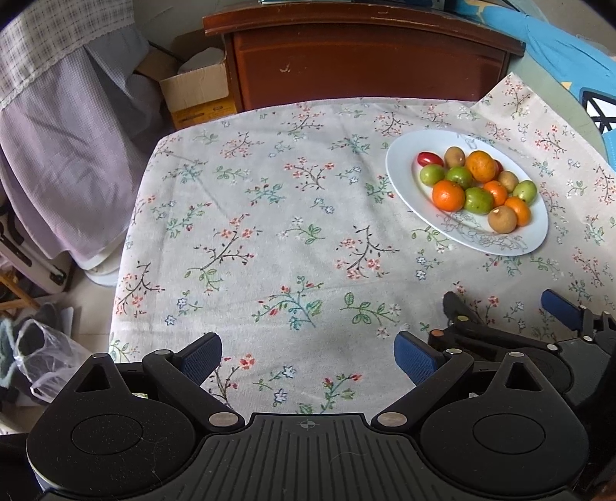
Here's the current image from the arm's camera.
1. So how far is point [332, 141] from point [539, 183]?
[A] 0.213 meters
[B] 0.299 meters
[B] 0.299 meters
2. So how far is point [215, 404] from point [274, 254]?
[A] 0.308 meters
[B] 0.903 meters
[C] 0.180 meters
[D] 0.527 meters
[C] 0.180 meters
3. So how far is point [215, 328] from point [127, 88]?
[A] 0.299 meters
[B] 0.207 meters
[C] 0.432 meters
[C] 0.432 meters
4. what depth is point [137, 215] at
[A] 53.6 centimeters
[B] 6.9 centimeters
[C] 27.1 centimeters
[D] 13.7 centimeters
[C] 27.1 centimeters
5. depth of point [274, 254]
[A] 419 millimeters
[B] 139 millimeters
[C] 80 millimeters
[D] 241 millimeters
[D] 241 millimeters
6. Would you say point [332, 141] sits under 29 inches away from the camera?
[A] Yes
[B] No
[A] Yes
